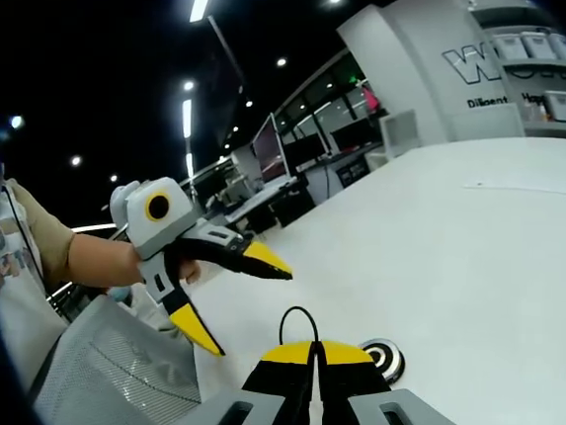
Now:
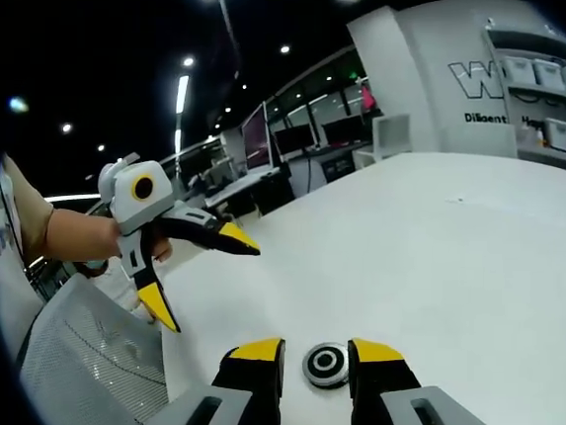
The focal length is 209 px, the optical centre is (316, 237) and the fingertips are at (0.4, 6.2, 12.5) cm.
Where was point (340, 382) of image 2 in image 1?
[390, 379]
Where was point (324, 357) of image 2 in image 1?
[372, 354]
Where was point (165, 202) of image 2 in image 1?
[185, 220]
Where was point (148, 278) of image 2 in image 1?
[179, 300]
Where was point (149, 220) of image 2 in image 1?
[170, 242]
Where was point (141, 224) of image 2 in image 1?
[162, 247]
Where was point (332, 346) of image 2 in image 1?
[379, 342]
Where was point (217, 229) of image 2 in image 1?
[241, 251]
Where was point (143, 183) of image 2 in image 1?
[158, 202]
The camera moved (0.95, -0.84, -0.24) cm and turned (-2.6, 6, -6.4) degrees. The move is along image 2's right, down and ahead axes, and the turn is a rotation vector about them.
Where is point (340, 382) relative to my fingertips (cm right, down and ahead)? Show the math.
Match in image 1: (390, 379)
Lens distortion: too large to triangulate
Depth ≈ 14.3 cm
Right of the camera ≈ 2.0 cm
Down from the camera ≈ 12.1 cm
Offset = (right, down, depth) - fingertips = (2.0, 12.1, 14.3) - (0.4, 6.2, 12.5) = (1.6, 5.9, 1.8) cm
Between the fingers? no
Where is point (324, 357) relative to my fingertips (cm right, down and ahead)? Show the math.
Match in image 1: (372, 354)
Lens distortion: too large to triangulate
Depth ≈ 15.3 cm
Right of the camera ≈ 0.7 cm
Down from the camera ≈ 9.9 cm
Offset = (right, down, depth) - fingertips = (0.7, 9.9, 15.3) - (0.4, 6.2, 12.5) = (0.3, 3.7, 2.8) cm
Between the fingers? no
